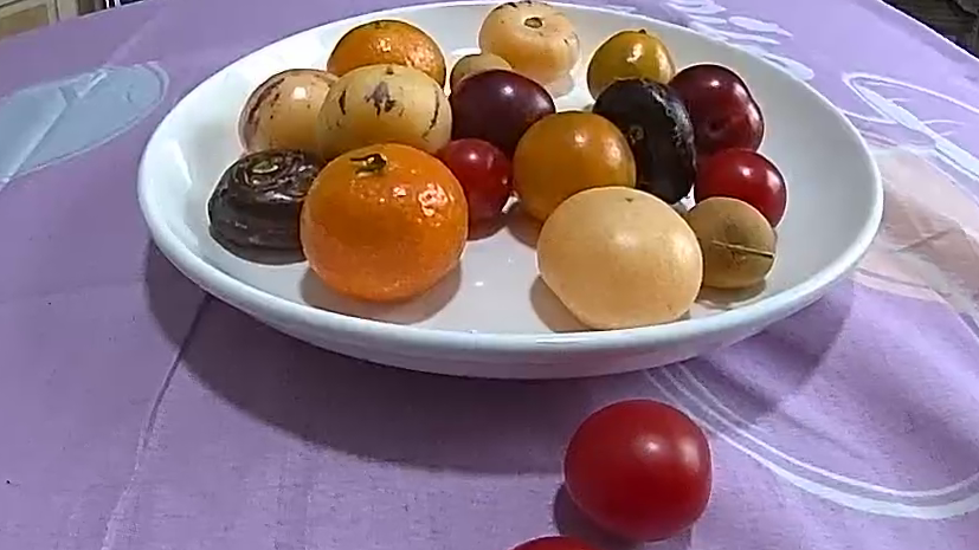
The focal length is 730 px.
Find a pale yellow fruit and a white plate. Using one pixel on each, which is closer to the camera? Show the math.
Pale yellow fruit: pixel (618, 257), depth: about 17.4 cm
White plate: pixel (823, 161), depth: about 22.7 cm
Comparison: 17.4 < 22.7
Answer: pale yellow fruit
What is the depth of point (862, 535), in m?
0.151
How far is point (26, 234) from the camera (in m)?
0.269
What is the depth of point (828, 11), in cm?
47.9
